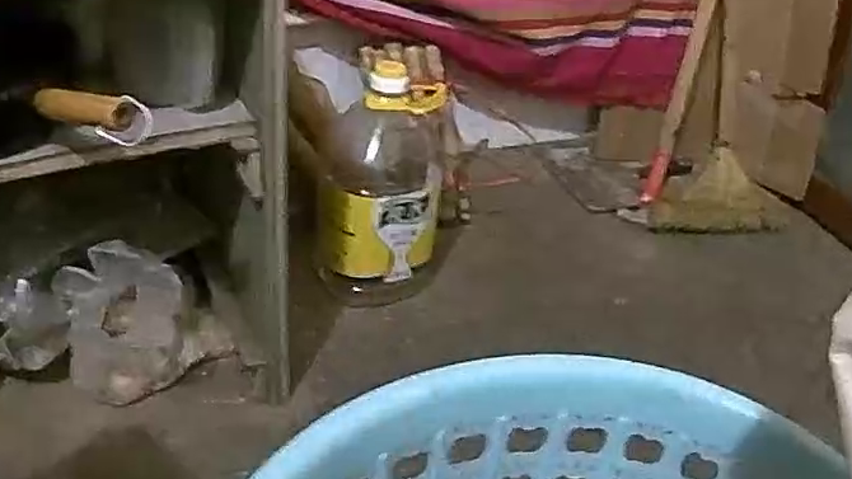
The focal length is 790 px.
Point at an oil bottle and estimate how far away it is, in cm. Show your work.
Position in the image: (382, 159)
Opposite edges: (373, 303), (384, 56)
Apparent size = sqrt((384 - 373)^2 + (303 - 56)^2) = 247 px
Physical size: about 33.9 cm
Depth = focal length * physical size / apparent size = 790 * 33.9 / 247 = 108.4 cm
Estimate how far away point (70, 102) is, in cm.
57.4
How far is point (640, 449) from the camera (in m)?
0.28
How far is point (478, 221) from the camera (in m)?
1.31
